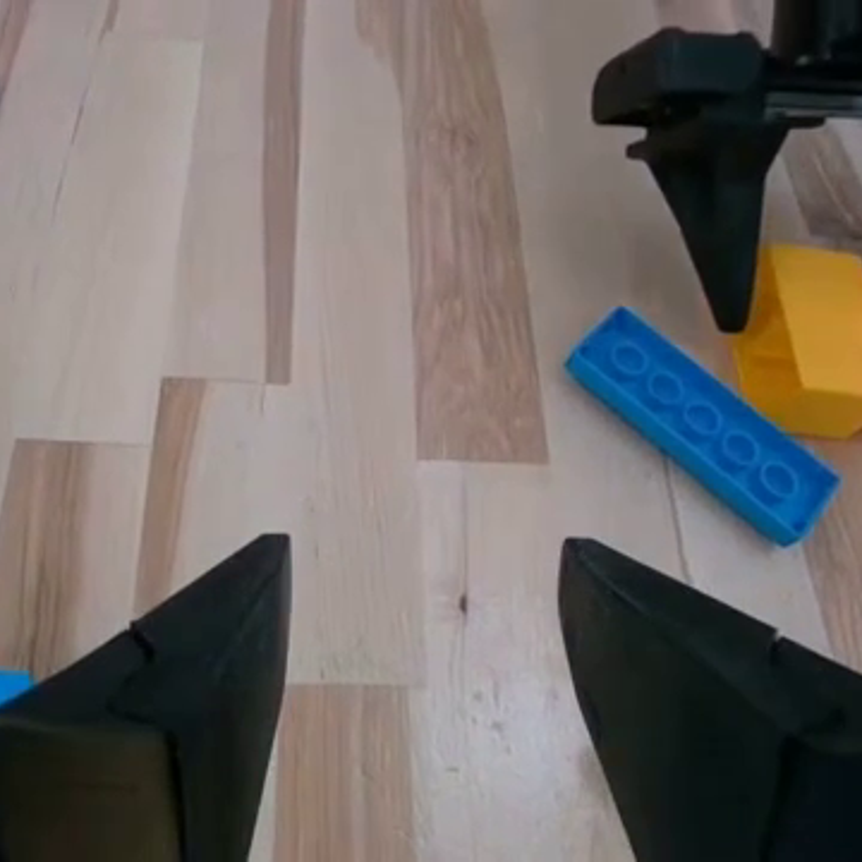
From the camera's view, which side of the gripper, right or left, is the same side the blue block at (767, 477) is on?
right
After the wrist spins the camera 360 degrees about its viewing axis, where does the yellow block at (824, 379) appear, left or right?
right
